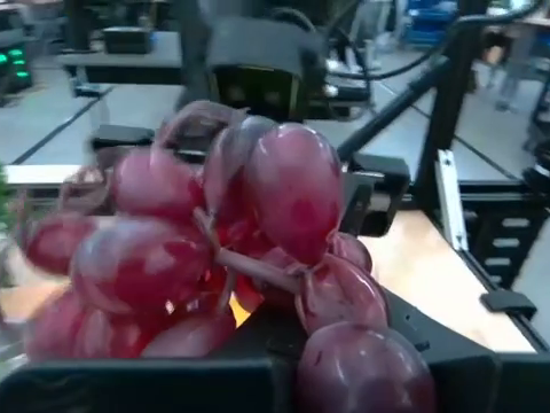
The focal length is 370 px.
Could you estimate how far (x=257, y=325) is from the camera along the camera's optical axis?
6.8 centimetres

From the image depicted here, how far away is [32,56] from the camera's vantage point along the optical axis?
425.0 cm

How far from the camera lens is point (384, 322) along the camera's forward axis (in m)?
0.067

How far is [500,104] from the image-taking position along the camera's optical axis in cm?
413.1

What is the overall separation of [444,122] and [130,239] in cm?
55.0

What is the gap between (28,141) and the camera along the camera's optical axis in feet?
9.644

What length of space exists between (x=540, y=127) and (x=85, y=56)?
3.666 metres

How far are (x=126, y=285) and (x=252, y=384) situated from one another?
0.216ft

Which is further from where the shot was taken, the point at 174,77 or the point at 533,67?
the point at 533,67

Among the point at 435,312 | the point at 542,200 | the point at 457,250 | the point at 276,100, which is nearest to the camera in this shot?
the point at 276,100

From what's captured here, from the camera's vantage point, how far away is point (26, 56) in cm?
414.2

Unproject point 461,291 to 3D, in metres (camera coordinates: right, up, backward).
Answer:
(0.228, -0.104, -0.444)

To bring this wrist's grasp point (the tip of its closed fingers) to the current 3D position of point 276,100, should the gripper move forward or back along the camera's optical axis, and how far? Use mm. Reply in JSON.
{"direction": "forward", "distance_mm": 94}

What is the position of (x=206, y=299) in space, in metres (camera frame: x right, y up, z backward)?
(-0.018, -0.025, -0.098)

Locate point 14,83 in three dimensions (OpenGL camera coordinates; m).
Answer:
(-2.767, 1.309, -4.005)

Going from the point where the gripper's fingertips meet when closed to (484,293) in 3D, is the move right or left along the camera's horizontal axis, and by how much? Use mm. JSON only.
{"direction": "right", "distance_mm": 241}

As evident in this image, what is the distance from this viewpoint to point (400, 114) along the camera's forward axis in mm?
538

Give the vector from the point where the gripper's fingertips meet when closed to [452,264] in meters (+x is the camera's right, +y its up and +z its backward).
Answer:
(0.226, -0.058, -0.382)

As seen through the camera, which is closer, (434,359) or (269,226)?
(434,359)

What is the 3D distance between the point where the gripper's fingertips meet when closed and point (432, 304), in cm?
37.3

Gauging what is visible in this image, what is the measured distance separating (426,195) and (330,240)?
1.849 feet

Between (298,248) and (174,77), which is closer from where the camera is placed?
(298,248)

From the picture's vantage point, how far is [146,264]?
0.091 meters

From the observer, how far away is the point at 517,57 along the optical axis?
3.690 metres

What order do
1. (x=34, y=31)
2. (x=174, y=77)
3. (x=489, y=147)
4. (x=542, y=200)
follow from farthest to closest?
(x=34, y=31) > (x=489, y=147) > (x=174, y=77) > (x=542, y=200)

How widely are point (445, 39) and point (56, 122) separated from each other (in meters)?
3.582

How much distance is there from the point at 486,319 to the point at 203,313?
414 millimetres
